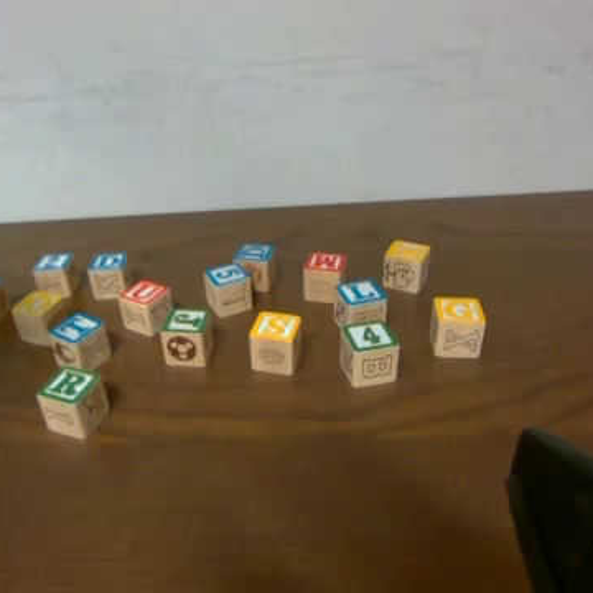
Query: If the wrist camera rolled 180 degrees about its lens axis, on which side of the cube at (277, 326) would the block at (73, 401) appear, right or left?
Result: right
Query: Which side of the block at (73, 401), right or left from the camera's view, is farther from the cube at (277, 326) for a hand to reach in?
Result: left
